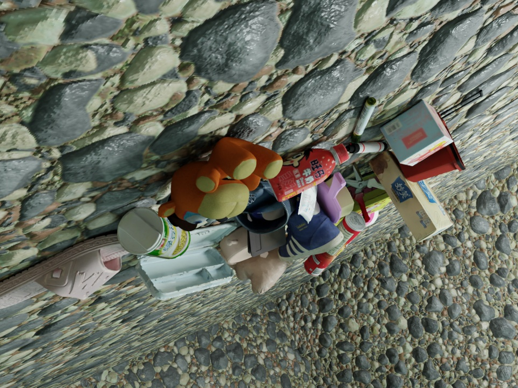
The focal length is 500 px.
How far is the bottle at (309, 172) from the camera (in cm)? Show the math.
Edges: (272, 188), (346, 149)
True size: about 13.8 cm
Size in pixels = sqrt((346 - 272)^2 + (188 - 149)^2) = 84 px
Depth = focal length * true size / size in pixels = 500 * 13.8 / 84 = 82.1 cm
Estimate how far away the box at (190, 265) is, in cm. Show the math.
Edges: (139, 258), (230, 232)
True size: about 18.3 cm
Size in pixels = sqrt((230 - 139)^2 + (258 - 232)^2) = 95 px
Depth = focal length * true size / size in pixels = 500 * 18.3 / 95 = 96.3 cm
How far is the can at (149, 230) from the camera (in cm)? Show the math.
Edges: (116, 234), (190, 234)
True size: about 11.0 cm
Size in pixels = 190 - 116 = 74 px
Depth = focal length * true size / size in pixels = 500 * 11.0 / 74 = 74.3 cm
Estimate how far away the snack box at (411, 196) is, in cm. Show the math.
Edges: (384, 151), (436, 234)
True size: about 22.5 cm
Size in pixels = sqrt((436 - 384)^2 + (234 - 151)^2) = 98 px
Depth = focal length * true size / size in pixels = 500 * 22.5 / 98 = 114.8 cm
